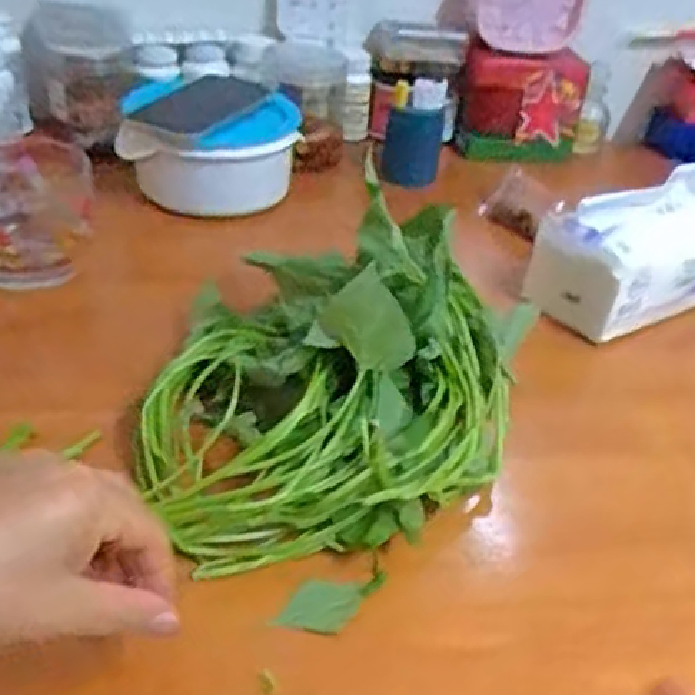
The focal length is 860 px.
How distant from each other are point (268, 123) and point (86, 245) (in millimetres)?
237

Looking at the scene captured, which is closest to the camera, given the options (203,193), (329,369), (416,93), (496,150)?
(329,369)

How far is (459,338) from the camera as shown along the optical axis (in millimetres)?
533

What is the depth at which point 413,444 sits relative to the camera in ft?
1.554

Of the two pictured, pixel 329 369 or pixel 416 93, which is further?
pixel 416 93

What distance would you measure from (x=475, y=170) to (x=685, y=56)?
288 mm

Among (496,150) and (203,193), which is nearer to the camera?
(203,193)

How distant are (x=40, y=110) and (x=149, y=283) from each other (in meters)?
0.388

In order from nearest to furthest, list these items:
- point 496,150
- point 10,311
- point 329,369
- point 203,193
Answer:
point 329,369 → point 10,311 → point 203,193 → point 496,150

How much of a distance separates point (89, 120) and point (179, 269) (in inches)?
14.62

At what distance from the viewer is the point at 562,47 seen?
3.394 ft

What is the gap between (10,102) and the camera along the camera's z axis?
3.158ft

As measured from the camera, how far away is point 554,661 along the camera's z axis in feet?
1.361

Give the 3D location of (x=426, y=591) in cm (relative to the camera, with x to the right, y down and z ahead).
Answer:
(4.3, 13.1, 44.7)

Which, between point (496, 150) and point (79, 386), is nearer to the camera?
point (79, 386)

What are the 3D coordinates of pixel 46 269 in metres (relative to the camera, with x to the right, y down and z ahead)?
(-0.228, -0.056, 0.675)

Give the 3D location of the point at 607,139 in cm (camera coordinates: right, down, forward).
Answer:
(32.3, -25.1, 112.5)

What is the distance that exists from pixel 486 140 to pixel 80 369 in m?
0.564

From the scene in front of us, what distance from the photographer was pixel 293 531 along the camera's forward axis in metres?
0.458

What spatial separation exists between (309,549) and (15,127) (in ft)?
2.234

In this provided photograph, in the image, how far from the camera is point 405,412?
1.675 feet

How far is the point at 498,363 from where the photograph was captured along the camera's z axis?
550 millimetres

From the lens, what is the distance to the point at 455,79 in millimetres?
1051
